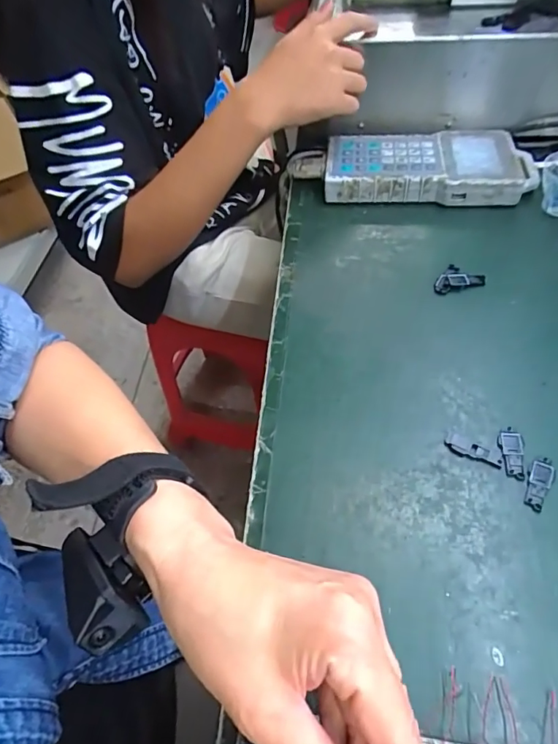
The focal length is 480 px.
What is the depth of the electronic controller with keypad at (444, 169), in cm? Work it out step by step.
Opposite edges: (324, 172), (536, 166)
Real size ~ 23.7 cm
Size in the image = sqrt((536 - 324)**2 + (172 - 166)**2) = 212 px
Distance = focal length * real size / size in the image = 480 * 23.7 / 212 = 53.7 cm
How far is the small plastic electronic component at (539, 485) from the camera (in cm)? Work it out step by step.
Opposite edges: (548, 459), (528, 506)
Real size ~ 3.4 cm
Size in the image = sqrt((548 - 528)**2 + (506 - 459)**2) = 51 px
Distance = focal length * real size / size in the image = 480 * 3.4 / 51 = 32.0 cm
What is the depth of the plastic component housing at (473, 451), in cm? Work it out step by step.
Opposite edges: (443, 440), (503, 462)
Real size ~ 4.4 cm
Size in the image = sqrt((503 - 443)**2 + (462 - 440)**2) = 64 px
Distance = focal length * real size / size in the image = 480 * 4.4 / 64 = 33.0 cm
